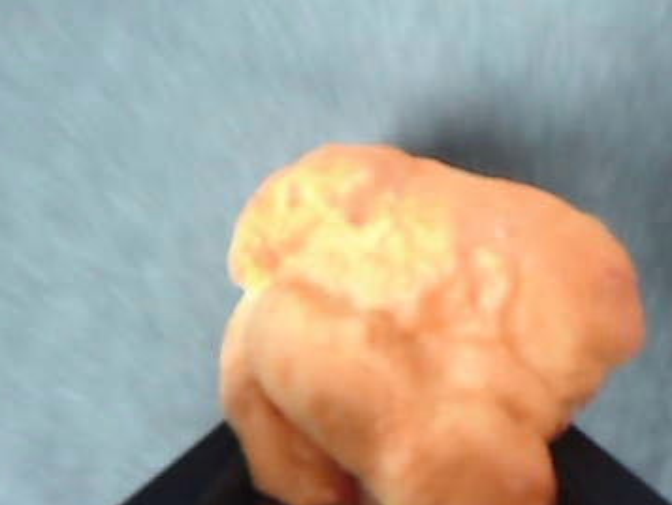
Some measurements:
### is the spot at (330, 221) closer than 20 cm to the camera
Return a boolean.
True

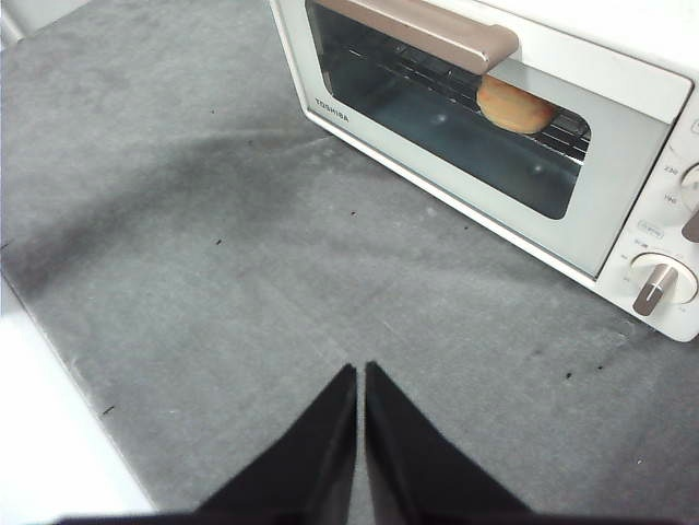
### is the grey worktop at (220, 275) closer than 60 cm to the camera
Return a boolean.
True

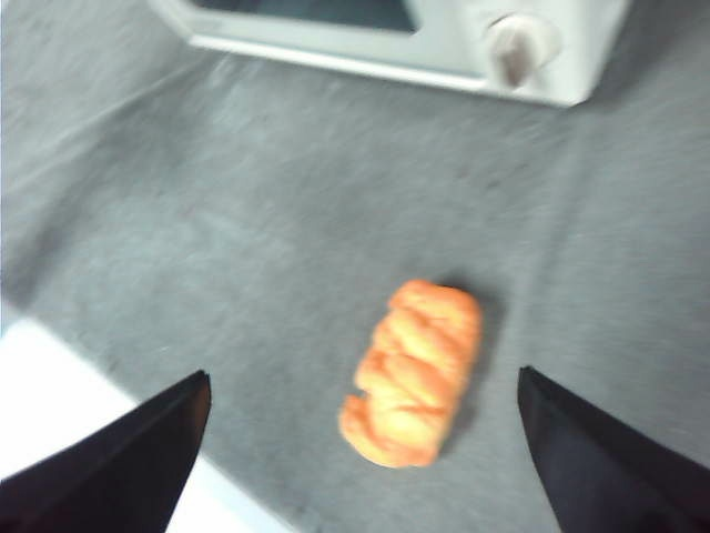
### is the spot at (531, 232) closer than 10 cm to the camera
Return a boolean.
False

